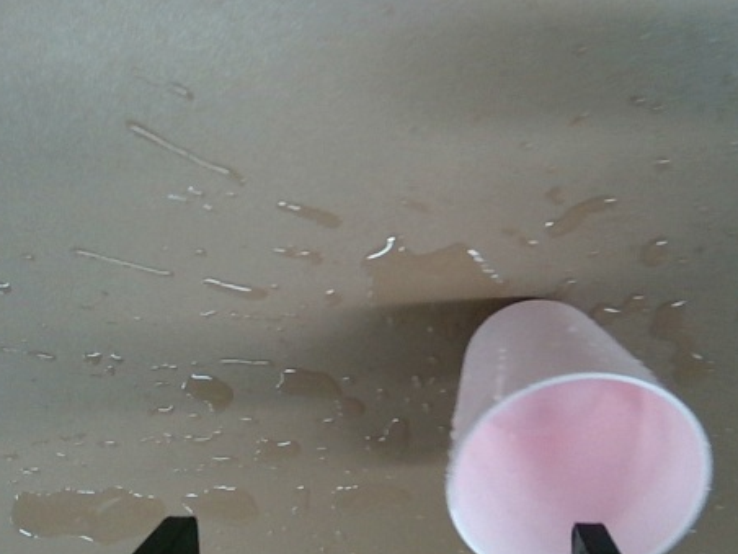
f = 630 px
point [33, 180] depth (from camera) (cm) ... 25.1
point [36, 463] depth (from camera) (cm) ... 29.8
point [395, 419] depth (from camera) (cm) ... 27.4
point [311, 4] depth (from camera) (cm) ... 22.1
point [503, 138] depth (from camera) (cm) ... 23.0
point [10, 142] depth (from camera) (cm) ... 24.7
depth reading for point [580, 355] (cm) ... 18.5
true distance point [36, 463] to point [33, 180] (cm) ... 13.2
